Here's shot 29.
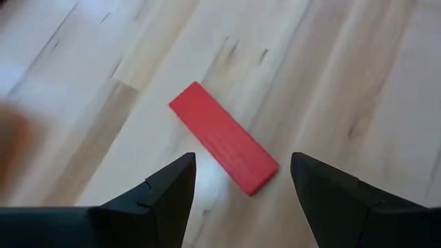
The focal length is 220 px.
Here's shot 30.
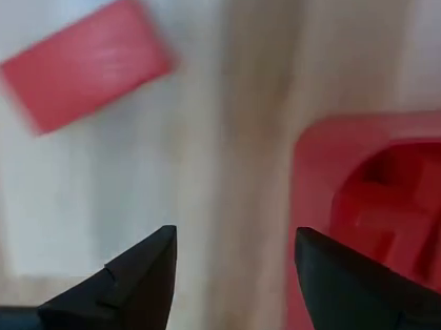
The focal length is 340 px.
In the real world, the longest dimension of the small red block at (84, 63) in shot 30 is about 0.06 metres.
